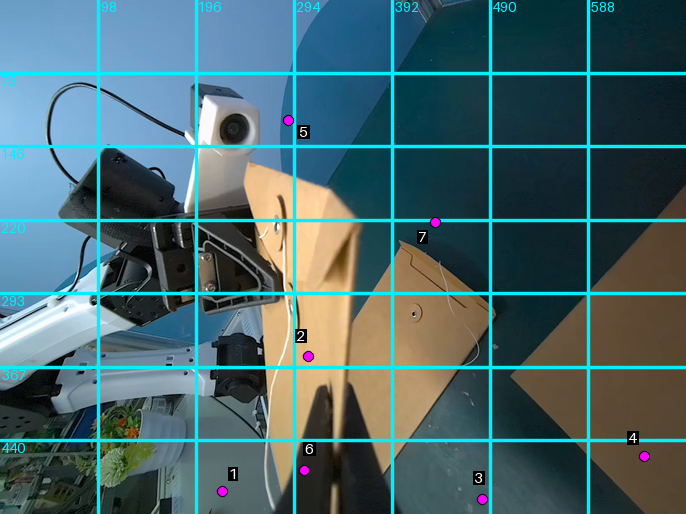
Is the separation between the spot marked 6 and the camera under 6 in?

yes

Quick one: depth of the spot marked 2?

5.0 in

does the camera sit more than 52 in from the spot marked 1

no

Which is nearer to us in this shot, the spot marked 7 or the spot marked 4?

the spot marked 4

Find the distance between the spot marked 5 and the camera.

25.3 in

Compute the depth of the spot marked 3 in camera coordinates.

12.0 in

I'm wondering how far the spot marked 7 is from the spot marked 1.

25.0 in

